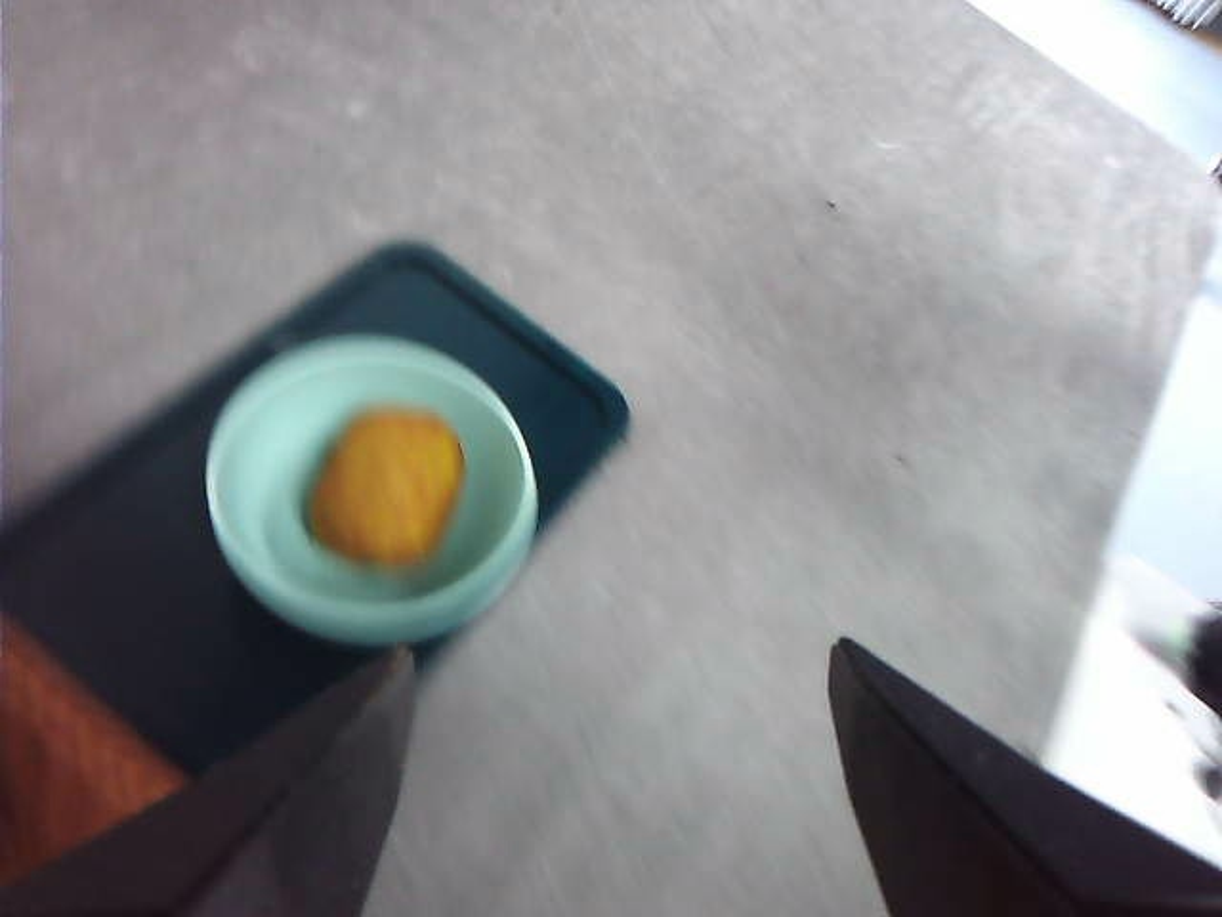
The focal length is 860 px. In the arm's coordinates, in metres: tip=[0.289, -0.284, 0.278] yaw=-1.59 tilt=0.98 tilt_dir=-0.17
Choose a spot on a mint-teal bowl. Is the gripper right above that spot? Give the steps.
Mint-teal bowl: pixel (277, 428)
Spot straight below the gripper: (484, 915)
Error right in the image ≈ -0.105 m
Error up in the image ≈ 0.172 m
Image right, in the arm's axes = (cos(yaw), sin(yaw)) = (cos(-1.59), sin(-1.59)) = (-0.019, -1.000)
Image up, in the arm's axes = (-sin(yaw), cos(yaw)) = (1.000, -0.019)
Move = error right * image right + error up * image up = -0.105 * (-0.019, -1.000) + 0.172 * (1.000, -0.019) = (0.174, 0.102) m
New position = tip + move = (0.289, -0.284) + (0.174, 0.102) = (0.463, -0.182) m
Distance to move = sqrt(0.174^2 + 0.102^2) = 0.202 m
Lined up (within 0.02 m)? 0.202 >= 0.02, so no
